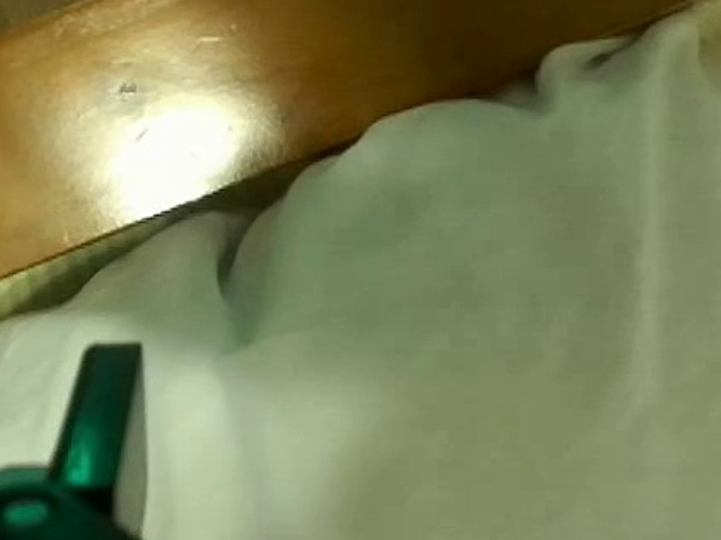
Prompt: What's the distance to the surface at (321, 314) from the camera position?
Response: ~0.287 metres.

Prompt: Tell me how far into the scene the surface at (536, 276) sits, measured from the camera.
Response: ~0.300 metres.

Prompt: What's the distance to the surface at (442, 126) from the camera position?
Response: ~0.326 metres.

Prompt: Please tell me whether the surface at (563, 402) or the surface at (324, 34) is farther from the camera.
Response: The surface at (324, 34).

